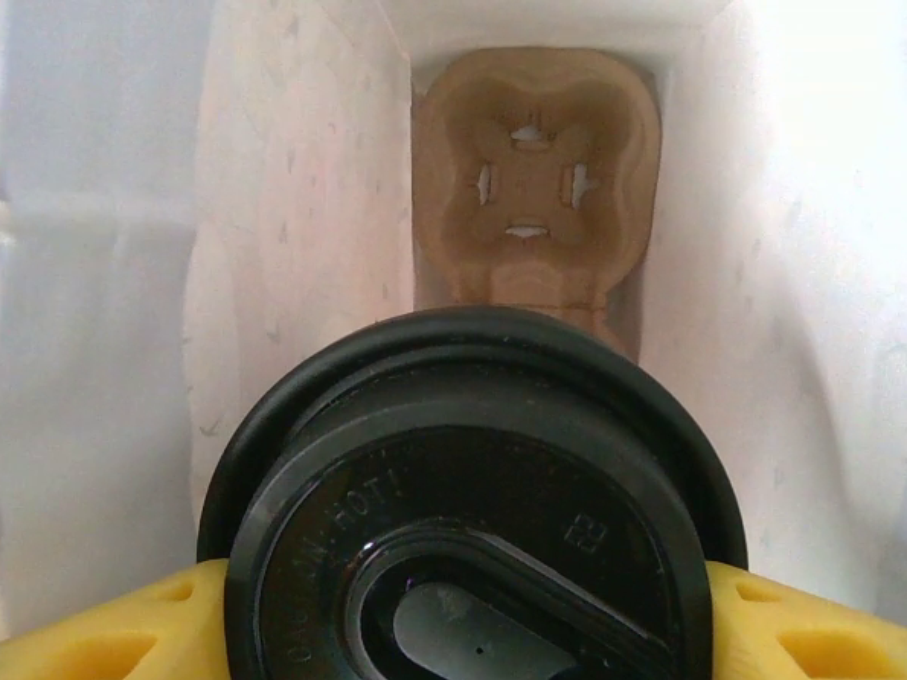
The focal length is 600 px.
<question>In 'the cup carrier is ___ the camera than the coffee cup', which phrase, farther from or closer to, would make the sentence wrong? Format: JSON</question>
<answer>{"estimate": "closer to"}</answer>
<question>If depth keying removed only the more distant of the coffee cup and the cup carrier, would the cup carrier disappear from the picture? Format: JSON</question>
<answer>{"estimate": "yes"}</answer>
